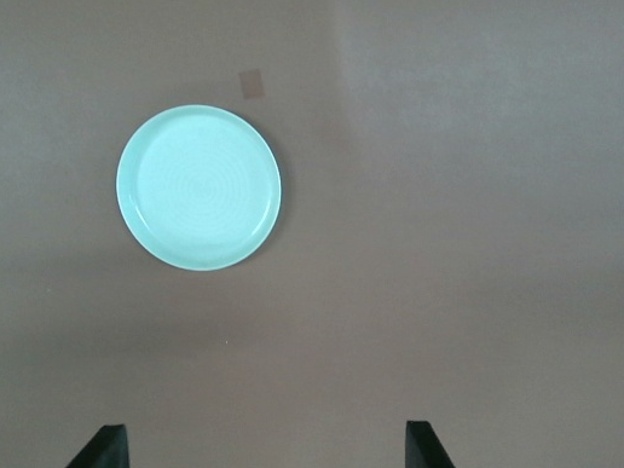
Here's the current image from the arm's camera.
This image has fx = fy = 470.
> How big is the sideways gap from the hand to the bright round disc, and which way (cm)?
10.4 centimetres left
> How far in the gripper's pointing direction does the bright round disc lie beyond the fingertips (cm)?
38.7 centimetres
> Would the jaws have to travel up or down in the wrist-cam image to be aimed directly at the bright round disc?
Up
